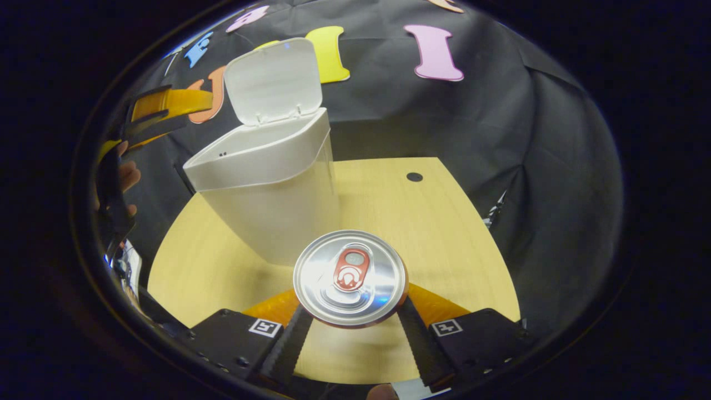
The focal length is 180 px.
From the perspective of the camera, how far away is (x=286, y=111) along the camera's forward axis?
0.887 ft

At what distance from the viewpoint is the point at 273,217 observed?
0.222 meters

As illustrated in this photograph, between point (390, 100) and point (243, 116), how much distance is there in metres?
0.430

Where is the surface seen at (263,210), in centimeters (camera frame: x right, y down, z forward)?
(-12.4, 0.7, 21.1)

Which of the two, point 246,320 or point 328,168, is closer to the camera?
point 246,320

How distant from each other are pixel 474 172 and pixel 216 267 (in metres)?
0.953

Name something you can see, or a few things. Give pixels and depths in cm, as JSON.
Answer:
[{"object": "pop can", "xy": [350, 278], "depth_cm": 9.7}, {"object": "bin", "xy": [272, 189], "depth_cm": 18.4}, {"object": "light wooden table", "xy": [444, 234], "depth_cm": 37.5}]

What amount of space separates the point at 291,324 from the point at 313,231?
0.187m

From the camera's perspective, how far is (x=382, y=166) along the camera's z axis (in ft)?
2.005

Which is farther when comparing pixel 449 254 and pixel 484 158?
pixel 484 158

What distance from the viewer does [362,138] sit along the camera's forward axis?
0.583 metres

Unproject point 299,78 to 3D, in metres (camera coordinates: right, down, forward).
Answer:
(-0.100, -0.249, 0.214)

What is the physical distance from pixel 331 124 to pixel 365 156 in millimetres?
188

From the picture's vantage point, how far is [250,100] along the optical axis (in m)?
0.237

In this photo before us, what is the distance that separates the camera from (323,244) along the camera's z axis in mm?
113

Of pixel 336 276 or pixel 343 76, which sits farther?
pixel 343 76

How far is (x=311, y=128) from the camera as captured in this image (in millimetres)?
180

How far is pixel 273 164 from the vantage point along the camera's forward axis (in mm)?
162
